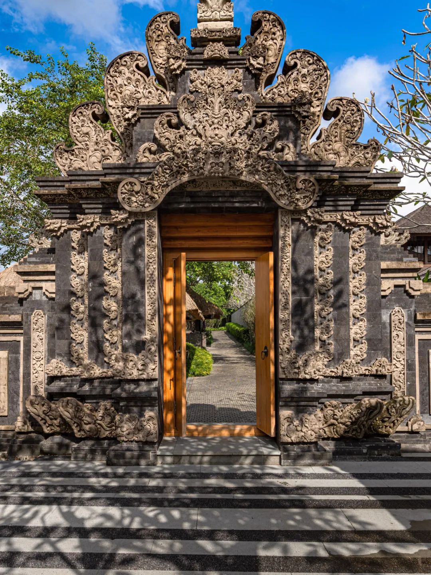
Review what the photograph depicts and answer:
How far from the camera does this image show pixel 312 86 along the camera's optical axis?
587cm

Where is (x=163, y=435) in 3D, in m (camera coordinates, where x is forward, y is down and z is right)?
(6.04, 2.41, -0.85)

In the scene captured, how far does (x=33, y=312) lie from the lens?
610cm

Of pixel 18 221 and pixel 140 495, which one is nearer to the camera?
pixel 140 495

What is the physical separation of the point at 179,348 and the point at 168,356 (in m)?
0.24

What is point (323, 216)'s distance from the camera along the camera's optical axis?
18.6 feet

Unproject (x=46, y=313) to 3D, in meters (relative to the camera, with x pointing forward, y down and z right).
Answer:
(6.13, 0.42, -2.80)

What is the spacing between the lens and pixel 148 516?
13.5 ft

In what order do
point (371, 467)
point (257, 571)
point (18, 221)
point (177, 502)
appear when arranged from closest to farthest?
point (257, 571)
point (177, 502)
point (371, 467)
point (18, 221)

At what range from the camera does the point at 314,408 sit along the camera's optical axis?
547 centimetres

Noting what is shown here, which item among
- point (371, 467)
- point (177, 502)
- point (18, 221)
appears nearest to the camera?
point (177, 502)

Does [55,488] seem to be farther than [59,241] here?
No

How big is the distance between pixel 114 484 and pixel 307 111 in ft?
19.5

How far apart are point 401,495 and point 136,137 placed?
6.16 meters

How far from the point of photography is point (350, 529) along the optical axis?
152 inches

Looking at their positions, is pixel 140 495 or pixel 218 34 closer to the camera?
pixel 140 495

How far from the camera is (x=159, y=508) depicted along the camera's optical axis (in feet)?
14.0

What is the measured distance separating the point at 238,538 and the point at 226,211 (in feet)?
13.7

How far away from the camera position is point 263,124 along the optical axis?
18.6 ft

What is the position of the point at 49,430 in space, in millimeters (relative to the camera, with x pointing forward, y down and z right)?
(5805, 2252, -2613)

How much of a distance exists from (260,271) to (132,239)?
2.14 m

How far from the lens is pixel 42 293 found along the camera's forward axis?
20.1 feet

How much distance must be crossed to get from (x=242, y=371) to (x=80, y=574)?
42.5 feet
